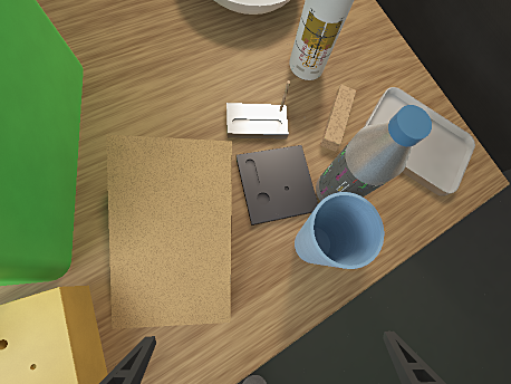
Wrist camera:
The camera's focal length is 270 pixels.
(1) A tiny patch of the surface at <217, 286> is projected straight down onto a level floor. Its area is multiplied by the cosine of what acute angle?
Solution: 18°
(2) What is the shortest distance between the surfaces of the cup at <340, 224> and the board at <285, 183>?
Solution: 0.6 inches
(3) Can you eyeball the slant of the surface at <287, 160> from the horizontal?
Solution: 0°
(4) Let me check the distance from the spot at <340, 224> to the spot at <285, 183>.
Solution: 3.7 inches
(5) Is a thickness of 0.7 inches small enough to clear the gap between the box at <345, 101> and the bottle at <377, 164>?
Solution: yes
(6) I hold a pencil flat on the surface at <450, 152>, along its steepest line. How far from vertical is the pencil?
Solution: 90°
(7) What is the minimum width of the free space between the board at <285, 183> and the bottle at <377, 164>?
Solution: 0.2 inches
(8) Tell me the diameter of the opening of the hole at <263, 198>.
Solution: 0.7 inches
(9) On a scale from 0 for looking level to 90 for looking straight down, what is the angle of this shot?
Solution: 72°
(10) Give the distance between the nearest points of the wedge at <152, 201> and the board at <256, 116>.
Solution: 1.5 inches
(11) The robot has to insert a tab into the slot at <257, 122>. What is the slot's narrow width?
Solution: 0.5 inches
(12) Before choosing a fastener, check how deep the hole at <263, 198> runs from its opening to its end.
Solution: 0.2 inches
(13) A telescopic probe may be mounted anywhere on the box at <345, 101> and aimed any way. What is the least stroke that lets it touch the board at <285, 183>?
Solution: 1.1 inches
